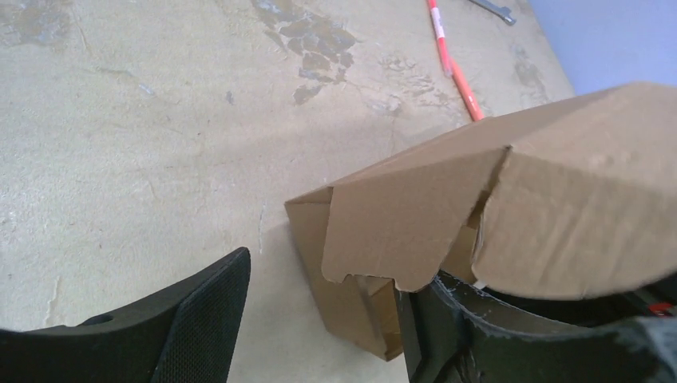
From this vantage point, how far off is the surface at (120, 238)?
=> Around 0.184m
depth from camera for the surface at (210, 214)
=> Around 0.212m
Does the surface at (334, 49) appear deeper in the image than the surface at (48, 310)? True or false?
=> True
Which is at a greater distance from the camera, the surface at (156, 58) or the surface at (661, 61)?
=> The surface at (661, 61)
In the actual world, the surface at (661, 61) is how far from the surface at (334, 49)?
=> Around 0.581m
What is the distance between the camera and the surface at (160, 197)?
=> Around 0.201m
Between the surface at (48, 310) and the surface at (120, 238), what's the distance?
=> Around 0.044m
